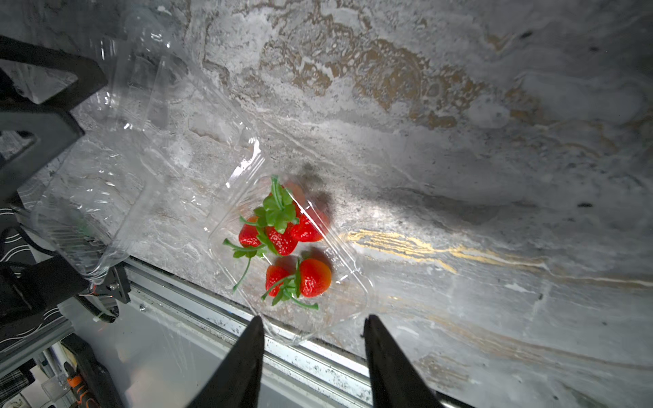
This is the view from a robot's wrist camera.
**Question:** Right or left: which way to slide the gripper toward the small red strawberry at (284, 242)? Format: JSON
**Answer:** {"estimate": "left"}

